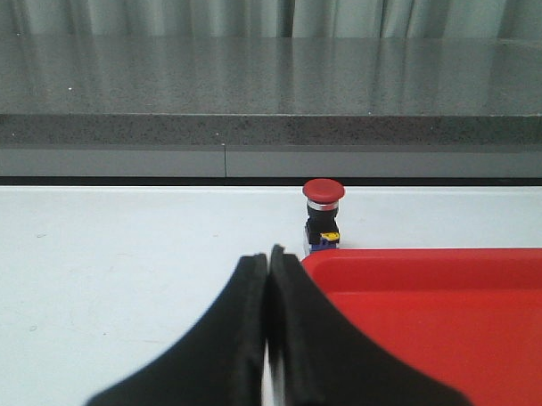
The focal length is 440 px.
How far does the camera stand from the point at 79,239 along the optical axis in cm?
46.0

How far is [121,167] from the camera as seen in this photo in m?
0.563

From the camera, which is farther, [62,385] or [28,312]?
[28,312]

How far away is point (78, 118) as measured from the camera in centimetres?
52.0

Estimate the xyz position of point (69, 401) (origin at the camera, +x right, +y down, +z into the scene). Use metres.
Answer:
(-0.134, 0.131, 0.297)

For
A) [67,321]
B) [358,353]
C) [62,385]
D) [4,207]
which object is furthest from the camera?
[4,207]

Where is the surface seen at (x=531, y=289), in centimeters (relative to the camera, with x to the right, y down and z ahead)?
(22.7, 7.5, 38.9)

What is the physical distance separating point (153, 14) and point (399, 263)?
2.968ft

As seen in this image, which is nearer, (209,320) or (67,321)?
(209,320)

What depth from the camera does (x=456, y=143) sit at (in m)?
0.535

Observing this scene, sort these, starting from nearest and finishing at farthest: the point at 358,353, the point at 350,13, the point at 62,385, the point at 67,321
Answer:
the point at 358,353, the point at 62,385, the point at 67,321, the point at 350,13

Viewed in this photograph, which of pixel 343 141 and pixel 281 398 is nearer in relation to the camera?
pixel 281 398

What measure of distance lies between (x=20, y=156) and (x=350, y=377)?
59.1 centimetres

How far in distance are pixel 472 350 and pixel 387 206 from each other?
219mm

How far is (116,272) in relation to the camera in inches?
16.31

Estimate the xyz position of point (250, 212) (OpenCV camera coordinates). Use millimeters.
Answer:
(-23, 11, 511)

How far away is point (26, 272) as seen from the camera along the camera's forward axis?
0.414 m

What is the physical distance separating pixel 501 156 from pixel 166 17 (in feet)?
2.712

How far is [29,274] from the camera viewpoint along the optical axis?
41.1cm

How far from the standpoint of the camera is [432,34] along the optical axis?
107.9 cm

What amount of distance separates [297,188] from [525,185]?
0.972 ft

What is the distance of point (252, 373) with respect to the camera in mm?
73

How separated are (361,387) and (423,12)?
113.3 centimetres
